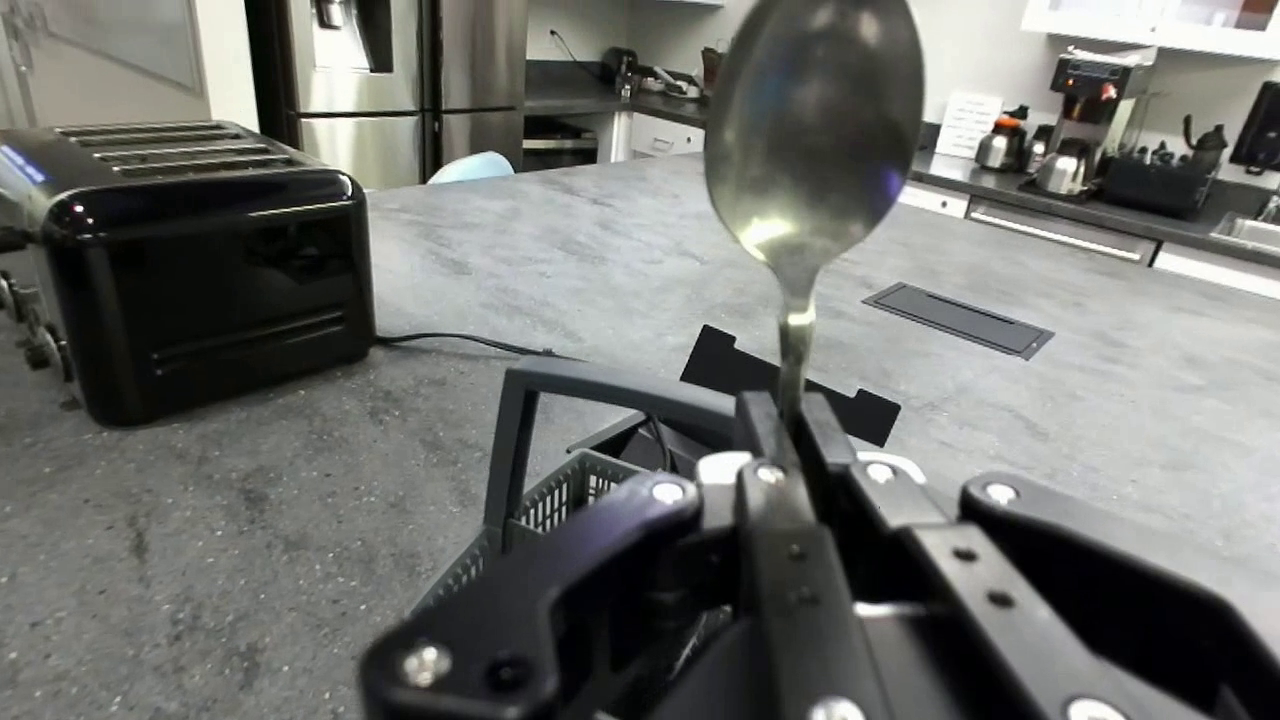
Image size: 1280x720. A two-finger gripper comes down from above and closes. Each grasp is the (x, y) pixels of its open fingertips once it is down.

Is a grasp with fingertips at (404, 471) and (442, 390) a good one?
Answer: No

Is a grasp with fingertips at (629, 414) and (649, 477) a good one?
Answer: Yes

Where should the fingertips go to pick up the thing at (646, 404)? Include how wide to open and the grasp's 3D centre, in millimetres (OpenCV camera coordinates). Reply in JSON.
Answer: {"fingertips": [[540, 443], [592, 404]], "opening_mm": 40, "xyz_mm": [-33, 26, 317]}

